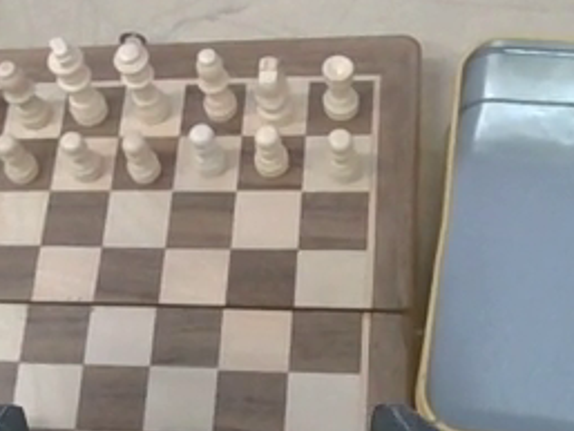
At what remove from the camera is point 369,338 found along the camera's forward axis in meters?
0.416

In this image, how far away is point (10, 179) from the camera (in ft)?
1.552

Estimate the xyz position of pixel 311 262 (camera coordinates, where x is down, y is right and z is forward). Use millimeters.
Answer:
(22, 10, 436)

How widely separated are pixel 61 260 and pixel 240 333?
3.71 inches

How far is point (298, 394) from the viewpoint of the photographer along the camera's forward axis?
409 mm

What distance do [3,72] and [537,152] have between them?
25.4cm

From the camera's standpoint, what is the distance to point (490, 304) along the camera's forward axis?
0.442 metres

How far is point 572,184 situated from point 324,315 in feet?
0.446

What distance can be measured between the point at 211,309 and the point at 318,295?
48mm

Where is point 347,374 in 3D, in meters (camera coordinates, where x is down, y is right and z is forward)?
(0.068, 0.025, 0.410)

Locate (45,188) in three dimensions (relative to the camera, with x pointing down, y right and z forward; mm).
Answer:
(-13, -118, 469)

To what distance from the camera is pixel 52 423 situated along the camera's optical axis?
1.359 feet

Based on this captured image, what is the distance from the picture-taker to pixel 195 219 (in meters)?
0.452

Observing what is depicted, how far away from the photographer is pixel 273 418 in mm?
405

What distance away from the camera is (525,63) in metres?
0.456

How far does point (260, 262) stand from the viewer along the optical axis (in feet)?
1.438

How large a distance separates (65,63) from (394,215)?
0.163 meters

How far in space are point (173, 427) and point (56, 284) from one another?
9.0 cm
